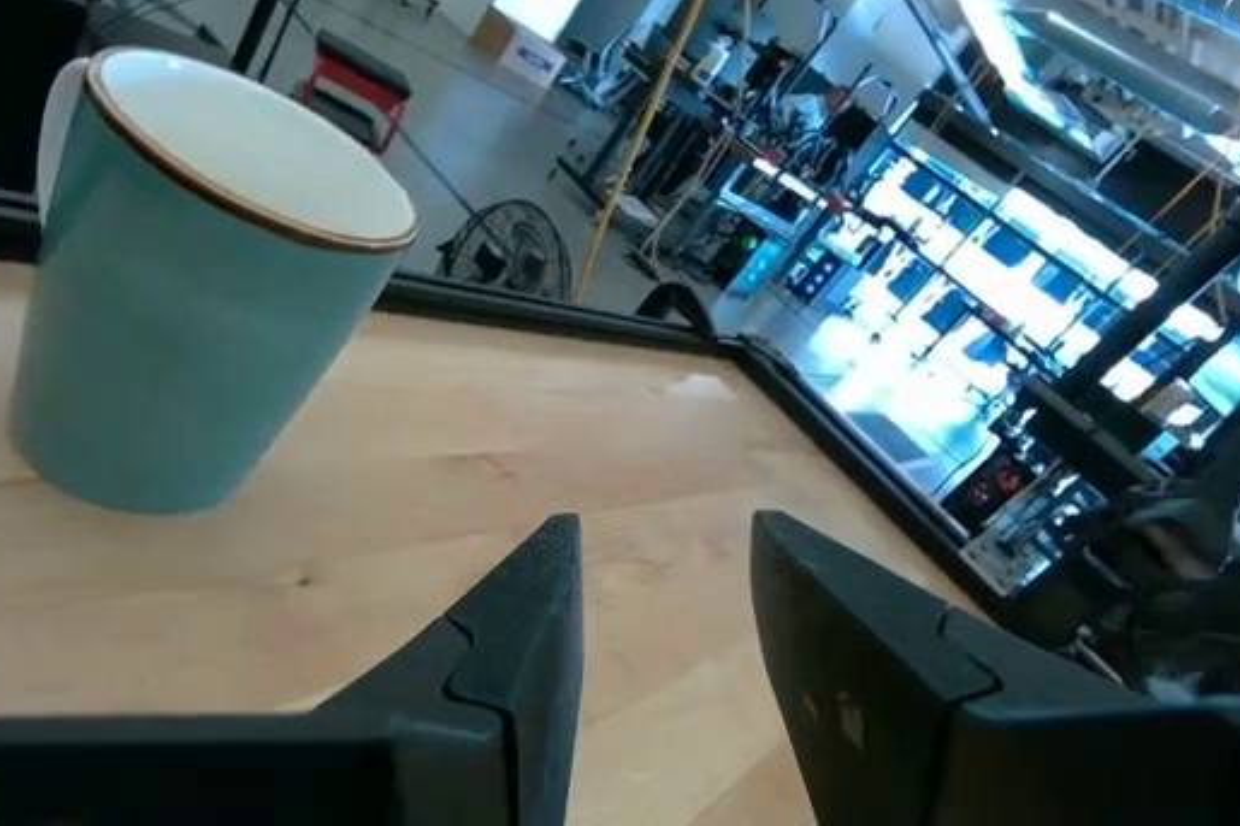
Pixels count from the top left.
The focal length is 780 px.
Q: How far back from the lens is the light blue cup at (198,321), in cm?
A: I'd estimate 21.2 centimetres.
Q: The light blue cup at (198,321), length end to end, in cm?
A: My estimate is 14.3 centimetres.
